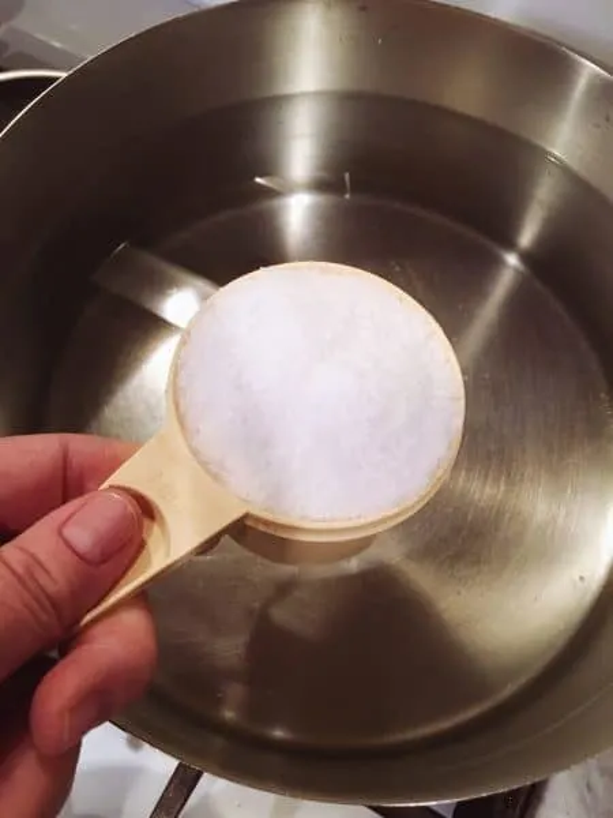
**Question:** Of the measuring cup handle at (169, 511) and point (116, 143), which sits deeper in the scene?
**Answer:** point (116, 143)

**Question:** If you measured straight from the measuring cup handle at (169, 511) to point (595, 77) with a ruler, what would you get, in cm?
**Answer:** 15.8

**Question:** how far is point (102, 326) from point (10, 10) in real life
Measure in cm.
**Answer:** 10.8

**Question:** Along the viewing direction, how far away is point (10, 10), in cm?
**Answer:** 45.6

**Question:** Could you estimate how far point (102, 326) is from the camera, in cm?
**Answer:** 41.2

